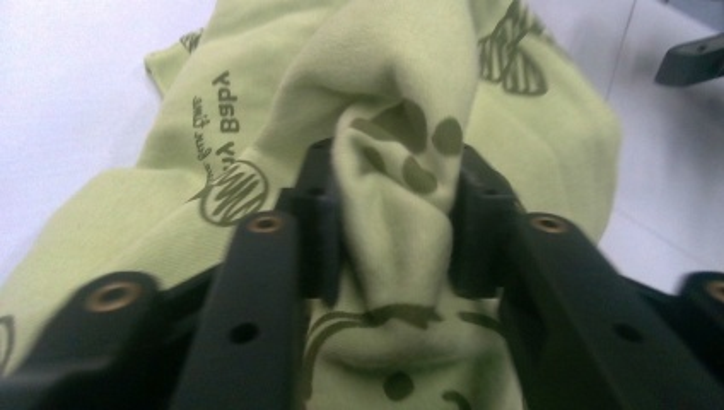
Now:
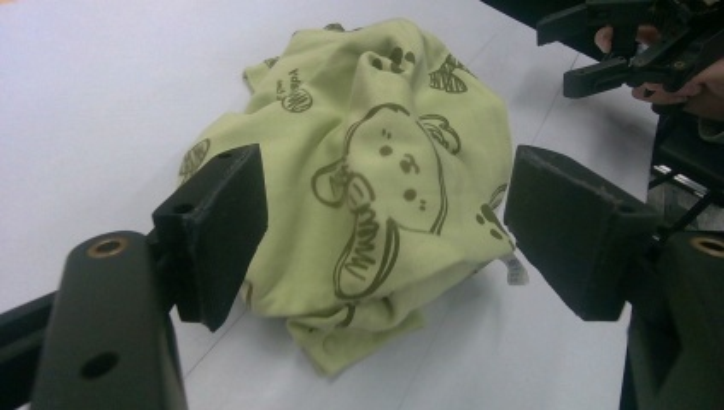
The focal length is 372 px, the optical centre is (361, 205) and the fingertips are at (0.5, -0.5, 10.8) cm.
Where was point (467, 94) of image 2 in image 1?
[546, 103]
